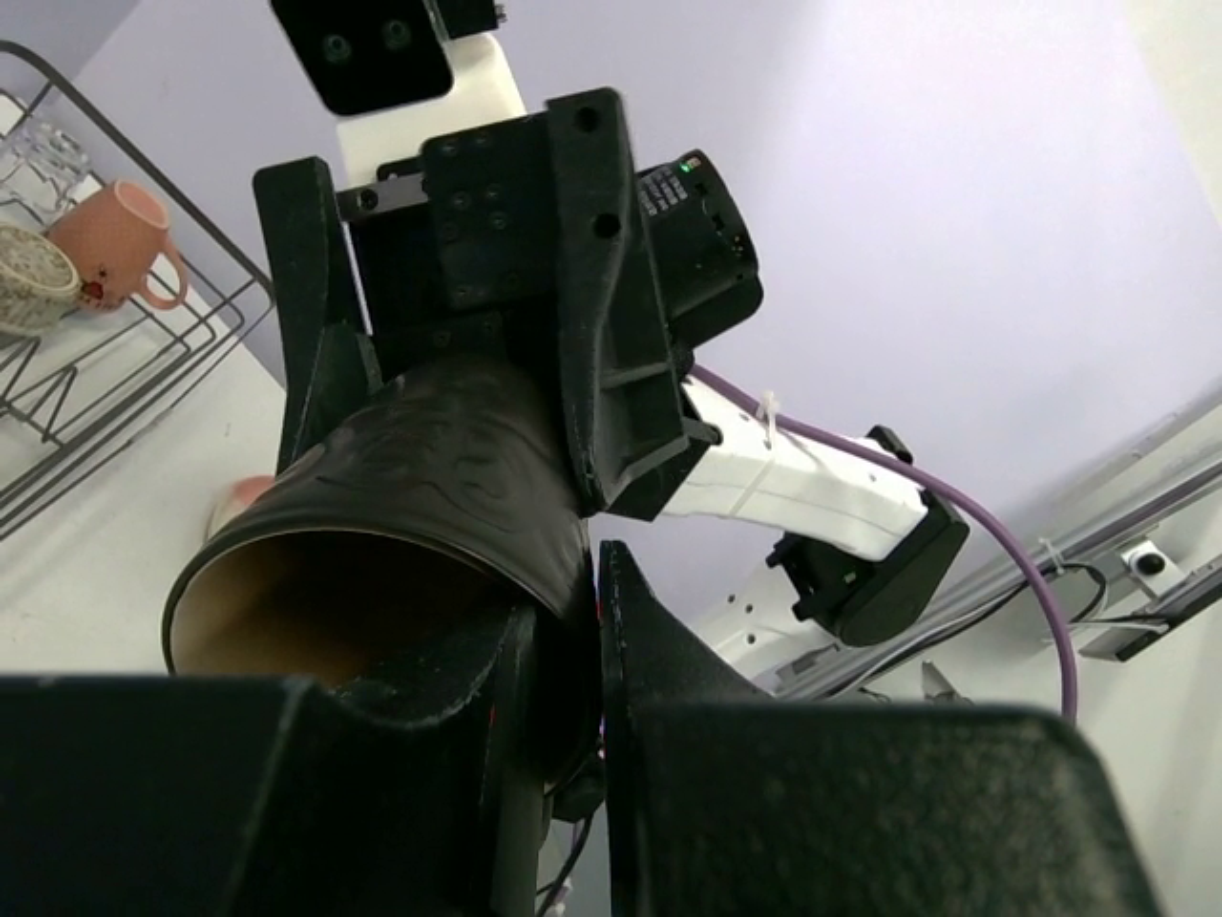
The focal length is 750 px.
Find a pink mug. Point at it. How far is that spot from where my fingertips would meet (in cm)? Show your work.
Where the fingertips would meet: pixel (578, 552), depth ≈ 14.9 cm
Pink mug: pixel (117, 230), depth ≈ 54.4 cm
Forward = object depth - fingertip depth = 54.4 - 14.9 = 39.5 cm
Right of the fingertips ≈ -35.5 cm
Down from the fingertips ≈ -18.9 cm
Straight-line distance = √(forward² + right² + down²) = √(39.5² + (-35.5)² + (-18.9)²) = 56.4 cm
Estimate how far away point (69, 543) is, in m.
0.472
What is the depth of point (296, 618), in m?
0.131
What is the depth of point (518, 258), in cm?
20.8
